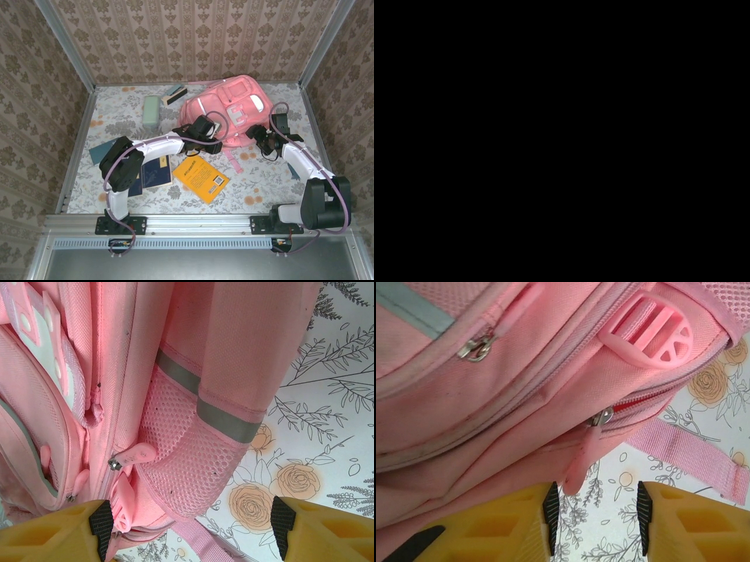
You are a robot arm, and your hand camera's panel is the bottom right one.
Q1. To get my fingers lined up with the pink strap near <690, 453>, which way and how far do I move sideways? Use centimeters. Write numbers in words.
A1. six centimetres right

